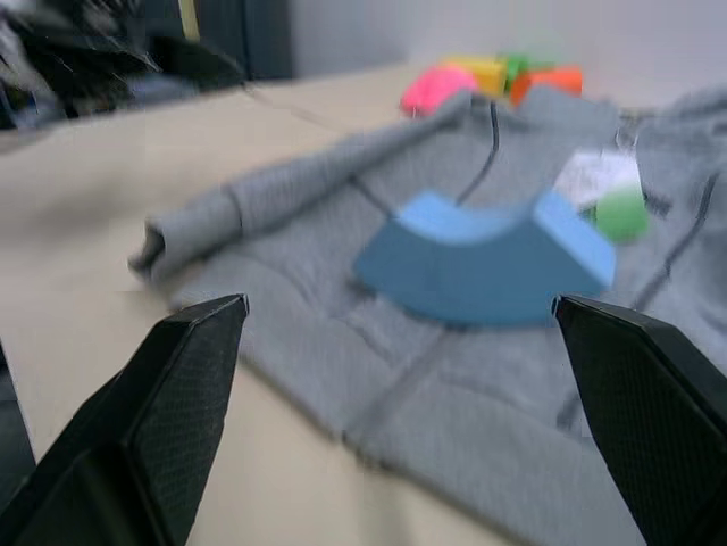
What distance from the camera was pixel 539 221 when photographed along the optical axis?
0.213 m

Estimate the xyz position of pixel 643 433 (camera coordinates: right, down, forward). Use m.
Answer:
(0.044, 0.025, 0.069)

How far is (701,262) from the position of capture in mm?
274

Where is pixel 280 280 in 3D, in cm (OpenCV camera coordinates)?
(-4.6, 0.4, 26.7)

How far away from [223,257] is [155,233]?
42 mm

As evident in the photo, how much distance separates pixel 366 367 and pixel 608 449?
141mm

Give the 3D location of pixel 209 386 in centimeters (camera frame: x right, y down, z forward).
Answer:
(-2.6, 2.0, 7.7)

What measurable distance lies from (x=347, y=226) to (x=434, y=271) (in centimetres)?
9.6

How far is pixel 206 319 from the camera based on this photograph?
0.257 ft

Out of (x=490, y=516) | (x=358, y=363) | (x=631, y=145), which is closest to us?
(x=490, y=516)

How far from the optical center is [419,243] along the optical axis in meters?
0.241

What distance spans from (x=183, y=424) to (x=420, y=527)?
0.396ft

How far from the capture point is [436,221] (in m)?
0.243

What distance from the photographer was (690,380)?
6.1 cm

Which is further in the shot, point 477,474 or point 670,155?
point 670,155

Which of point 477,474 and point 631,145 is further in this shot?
point 631,145

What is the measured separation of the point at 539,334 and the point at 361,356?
0.088m

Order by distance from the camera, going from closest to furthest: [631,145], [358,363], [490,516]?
[490,516] → [358,363] → [631,145]

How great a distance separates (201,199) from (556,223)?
7.69 inches

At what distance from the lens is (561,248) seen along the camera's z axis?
213 millimetres

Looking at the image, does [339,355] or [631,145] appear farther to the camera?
[631,145]

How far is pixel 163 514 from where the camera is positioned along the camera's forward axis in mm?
60

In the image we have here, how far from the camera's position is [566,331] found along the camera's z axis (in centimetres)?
9.8
